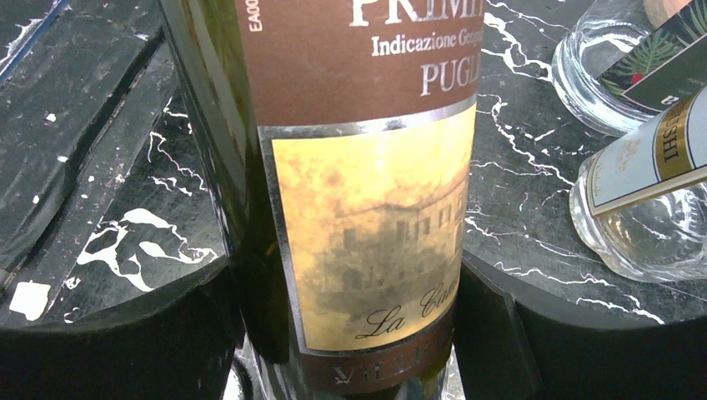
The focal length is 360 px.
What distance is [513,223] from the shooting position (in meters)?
0.222

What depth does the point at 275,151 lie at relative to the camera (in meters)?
0.069

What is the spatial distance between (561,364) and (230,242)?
0.260ft

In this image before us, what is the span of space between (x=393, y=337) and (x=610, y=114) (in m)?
0.222

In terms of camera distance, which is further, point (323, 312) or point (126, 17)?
point (126, 17)

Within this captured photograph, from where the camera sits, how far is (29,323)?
19.2 cm

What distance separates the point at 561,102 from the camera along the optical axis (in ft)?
0.828

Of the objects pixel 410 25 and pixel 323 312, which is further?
pixel 323 312

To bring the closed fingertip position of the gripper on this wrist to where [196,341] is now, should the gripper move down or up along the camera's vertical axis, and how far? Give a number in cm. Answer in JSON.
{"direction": "down", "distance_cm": 1.8}

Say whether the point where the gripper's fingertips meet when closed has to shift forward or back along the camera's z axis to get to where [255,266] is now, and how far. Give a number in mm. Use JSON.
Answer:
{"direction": "back", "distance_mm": 61}

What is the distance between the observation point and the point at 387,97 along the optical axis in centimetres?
6.4

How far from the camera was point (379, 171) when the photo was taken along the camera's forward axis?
7.0 centimetres

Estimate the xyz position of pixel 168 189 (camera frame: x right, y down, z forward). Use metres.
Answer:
(-0.109, -0.008, 0.211)

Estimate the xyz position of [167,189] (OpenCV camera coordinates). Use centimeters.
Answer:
(-10.9, -0.8, 21.1)

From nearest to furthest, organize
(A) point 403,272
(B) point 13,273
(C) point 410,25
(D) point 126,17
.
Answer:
(C) point 410,25 < (A) point 403,272 < (B) point 13,273 < (D) point 126,17

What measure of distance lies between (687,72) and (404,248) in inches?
8.03

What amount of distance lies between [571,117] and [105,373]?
28.4 cm

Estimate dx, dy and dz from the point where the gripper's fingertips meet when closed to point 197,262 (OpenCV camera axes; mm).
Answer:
(-85, 13, 51)

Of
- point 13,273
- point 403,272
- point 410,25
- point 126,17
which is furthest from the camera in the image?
point 126,17

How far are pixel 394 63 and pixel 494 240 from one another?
0.180m

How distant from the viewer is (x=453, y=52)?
0.221 ft

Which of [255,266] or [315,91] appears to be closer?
[315,91]

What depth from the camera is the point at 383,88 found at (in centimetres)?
6.4

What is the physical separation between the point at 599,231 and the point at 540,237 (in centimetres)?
3.1

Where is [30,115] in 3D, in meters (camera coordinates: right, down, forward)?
(-0.198, -0.054, 0.219)

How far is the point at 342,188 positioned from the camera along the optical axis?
7.0 cm

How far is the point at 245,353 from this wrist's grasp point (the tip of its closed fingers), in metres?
0.089
